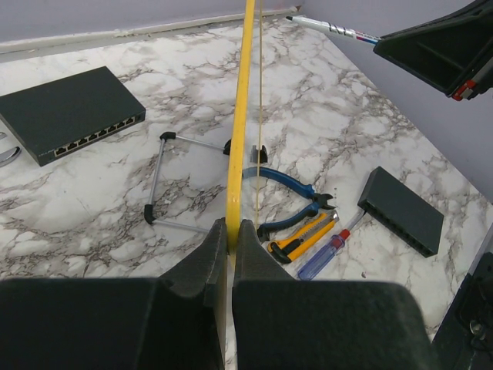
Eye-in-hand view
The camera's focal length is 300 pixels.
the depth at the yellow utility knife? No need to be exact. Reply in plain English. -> The distance from the camera to the yellow utility knife is 0.42m.
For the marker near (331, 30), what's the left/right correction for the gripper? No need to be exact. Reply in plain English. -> The left-right offset of the marker near (331, 30) with respect to the end effector is 0.09m right.
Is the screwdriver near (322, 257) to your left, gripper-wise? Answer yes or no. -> No.
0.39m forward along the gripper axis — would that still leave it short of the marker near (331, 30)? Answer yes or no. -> No.
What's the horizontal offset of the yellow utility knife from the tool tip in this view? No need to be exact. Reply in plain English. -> Seen from the wrist camera, the yellow utility knife is offset from the fingertips by 0.06m right.
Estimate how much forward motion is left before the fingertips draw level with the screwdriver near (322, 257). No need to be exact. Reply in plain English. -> The remaining forward travel before the fingers are even with the screwdriver near (322, 257) is 0.13m.
